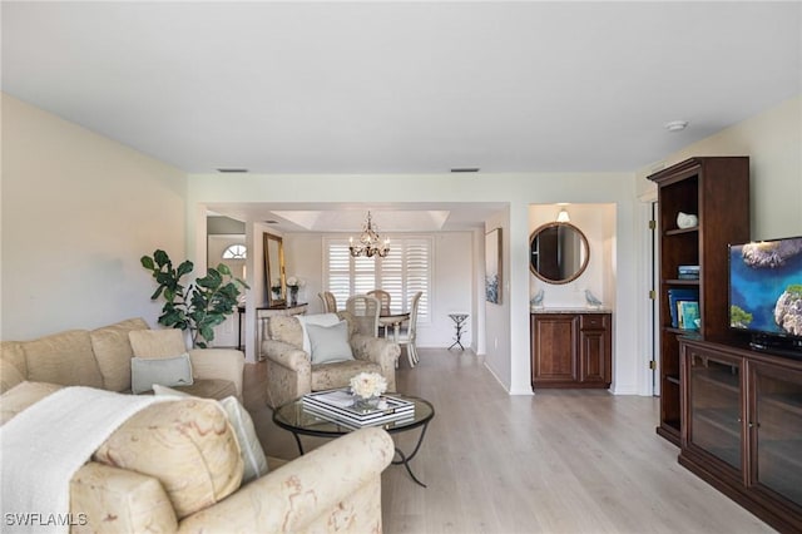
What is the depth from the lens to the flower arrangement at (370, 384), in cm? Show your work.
Edge pixels: (349, 385), (387, 385)
Physical span parallel to the image plane ≈ 22.3 cm
Span in pixels = 387 - 349 = 38 px
Focal length ≈ 460 px
Distance from the camera = focal length * physical span / span in pixels = 460 * 22.3 / 38 = 269.9 cm
